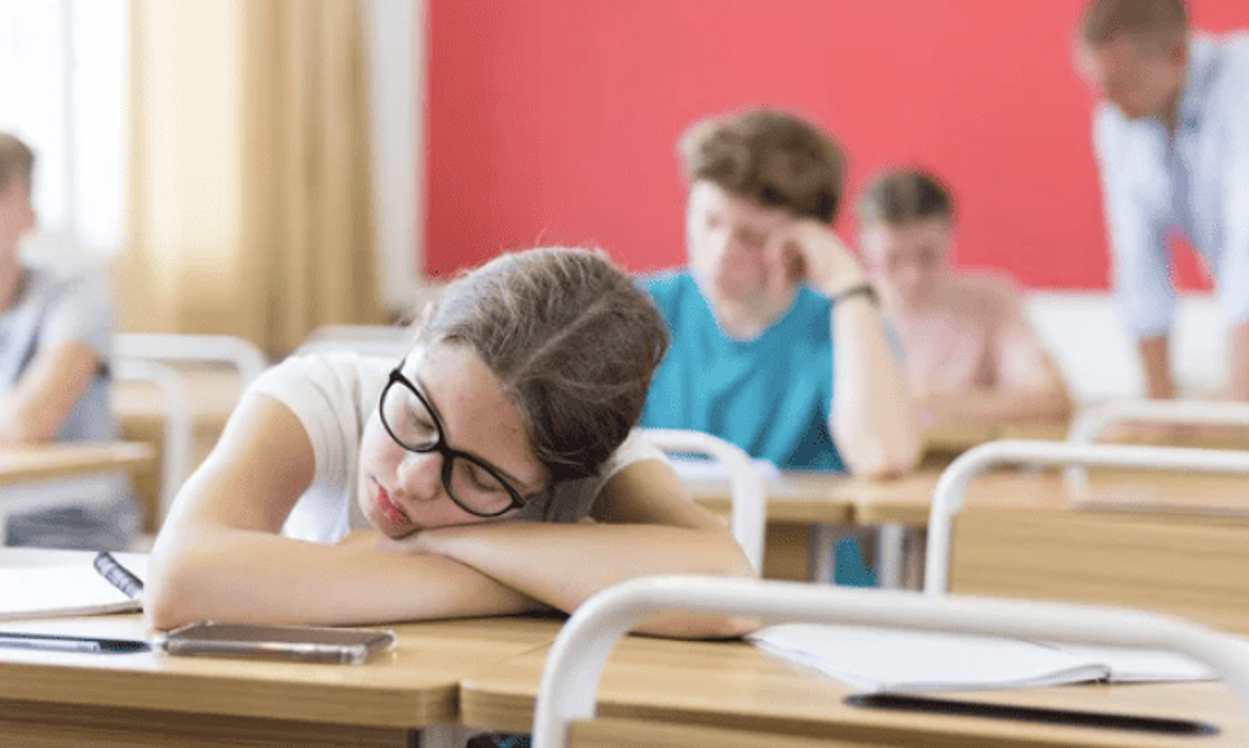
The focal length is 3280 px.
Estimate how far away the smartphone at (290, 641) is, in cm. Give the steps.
Edges: (158, 640), (390, 647)
Actual size across the line of sight ~ 16.9 cm
Apparent size = sqrt((390 - 158)**2 + (647 - 640)**2) = 232 px
Distance from the camera = focal length * actual size / apparent size = 3280 * 16.9 / 232 = 238.9 cm
